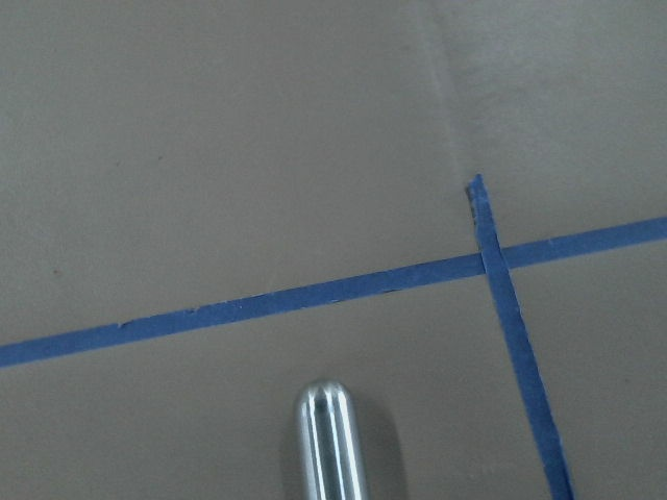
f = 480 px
What distance separates the surface at (x=348, y=183) from the surface at (x=141, y=21)? In centimetres, please. Number only.
15.0
Say whether the surface at (x=182, y=215) sits closer to the lens than the surface at (x=404, y=483) does.
no
Tell me the distance between the camera and the surface at (x=197, y=154). In centimetres, please. Number only.
23.8
Which one is less deep in the scene, the surface at (x=141, y=21) or the surface at (x=480, y=378)?
surface at (x=480, y=378)
Give the 3D distance separating the surface at (x=404, y=483) and the surface at (x=480, y=378). In centimetres, please. Number only.
5.2
